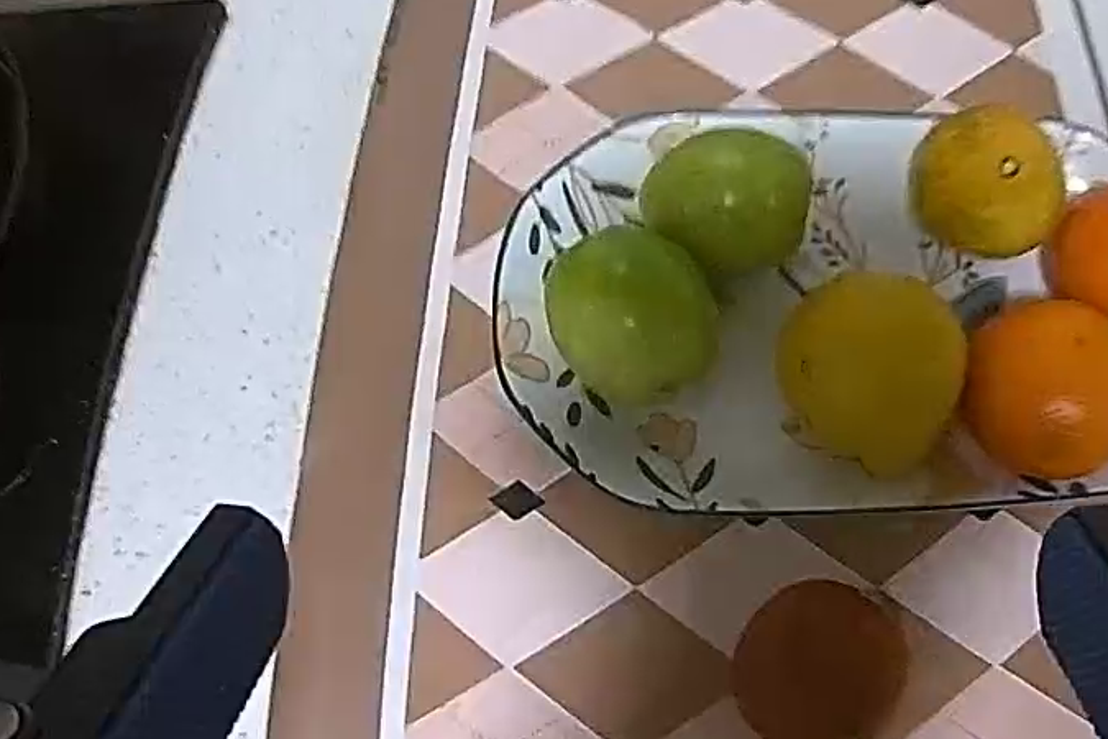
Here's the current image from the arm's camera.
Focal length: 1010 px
> Reading the picture like a line of English text, which of the large green fruit at (627, 302) or the orange at (1056, 376) would you reach last?
The orange.
> Counting the large green fruit at (627, 302) and the orange at (1056, 376), how many lie further left in the image than the orange at (1056, 376): one or none?
One.
